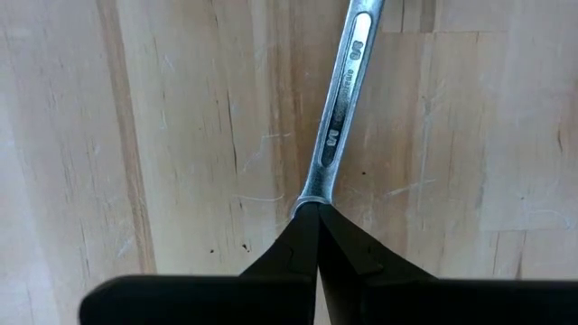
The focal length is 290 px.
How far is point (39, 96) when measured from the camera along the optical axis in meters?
0.10

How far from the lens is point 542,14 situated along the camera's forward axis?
3.71 inches

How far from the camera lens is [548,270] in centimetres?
11.9

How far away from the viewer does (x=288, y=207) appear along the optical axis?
0.356 ft

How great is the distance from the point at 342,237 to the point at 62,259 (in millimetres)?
109

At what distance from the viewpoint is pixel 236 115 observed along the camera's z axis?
0.10 m

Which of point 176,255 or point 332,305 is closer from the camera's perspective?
point 332,305

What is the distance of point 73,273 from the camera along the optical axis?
0.370 feet

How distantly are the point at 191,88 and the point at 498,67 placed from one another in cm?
10.4

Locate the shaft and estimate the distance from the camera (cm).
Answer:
[339, 118], 9.7 cm

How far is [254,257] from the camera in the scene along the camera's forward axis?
11.4 centimetres

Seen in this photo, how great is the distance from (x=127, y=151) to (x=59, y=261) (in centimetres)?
5.4

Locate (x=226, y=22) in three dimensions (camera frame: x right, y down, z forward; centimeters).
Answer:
(-2.0, -4.5, 9.2)

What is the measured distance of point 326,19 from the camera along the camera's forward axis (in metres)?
0.09

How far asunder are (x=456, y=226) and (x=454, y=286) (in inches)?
3.58

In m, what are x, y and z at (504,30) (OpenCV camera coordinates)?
(0.070, -0.044, 0.095)
